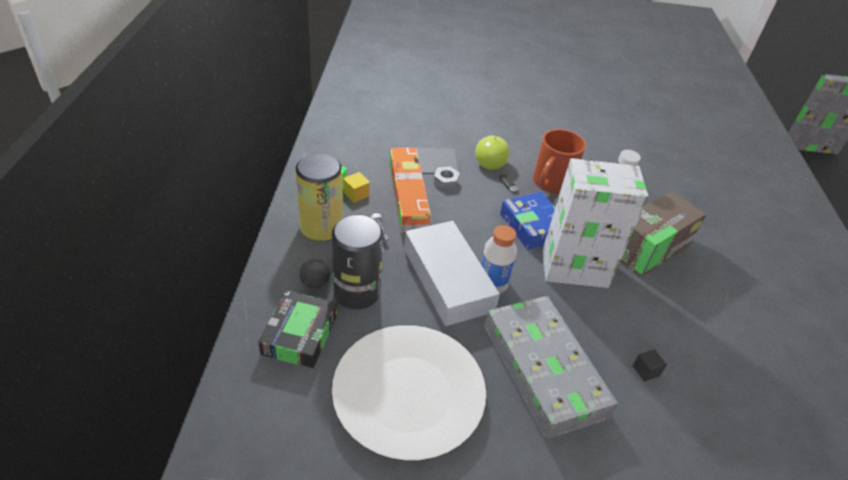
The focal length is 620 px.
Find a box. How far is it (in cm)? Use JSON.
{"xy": [549, 367], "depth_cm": 76.6}
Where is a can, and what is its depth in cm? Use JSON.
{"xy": [319, 195], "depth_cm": 87.5}
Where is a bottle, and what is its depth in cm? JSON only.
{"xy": [500, 257], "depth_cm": 84.5}
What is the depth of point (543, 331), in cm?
80.6
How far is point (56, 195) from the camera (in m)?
0.705
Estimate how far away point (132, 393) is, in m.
0.958
